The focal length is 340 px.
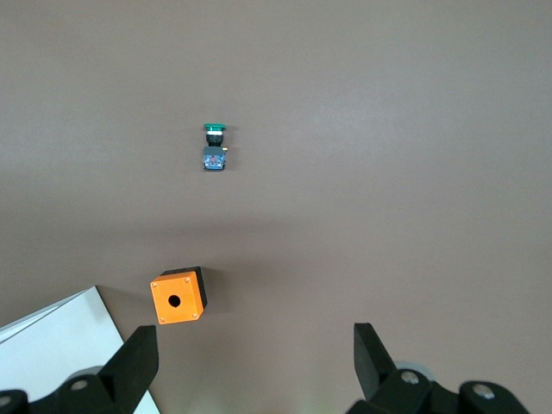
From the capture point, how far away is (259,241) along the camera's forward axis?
61.5 cm

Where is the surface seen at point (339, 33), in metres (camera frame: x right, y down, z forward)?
(0.103, -0.294, 0.556)

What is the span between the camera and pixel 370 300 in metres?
0.62

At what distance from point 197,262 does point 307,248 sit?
0.684ft

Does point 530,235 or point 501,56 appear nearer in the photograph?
point 501,56

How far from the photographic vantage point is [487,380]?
0.63m

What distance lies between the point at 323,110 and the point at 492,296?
17.94 inches

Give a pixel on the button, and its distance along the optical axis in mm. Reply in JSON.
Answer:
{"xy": [214, 149], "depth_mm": 571}

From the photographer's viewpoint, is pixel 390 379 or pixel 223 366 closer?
pixel 390 379

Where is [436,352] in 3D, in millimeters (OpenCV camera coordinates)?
(300, 273, 626)

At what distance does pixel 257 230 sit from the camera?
2.009ft

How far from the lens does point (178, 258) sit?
0.63 meters

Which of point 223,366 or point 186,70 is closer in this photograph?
point 186,70

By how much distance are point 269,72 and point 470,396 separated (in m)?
0.56

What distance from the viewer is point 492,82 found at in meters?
0.55

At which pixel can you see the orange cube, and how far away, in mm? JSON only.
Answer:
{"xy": [178, 296], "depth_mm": 567}

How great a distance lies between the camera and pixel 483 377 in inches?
24.72

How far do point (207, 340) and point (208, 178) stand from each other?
31.4 centimetres

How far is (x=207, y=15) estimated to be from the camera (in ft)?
1.85
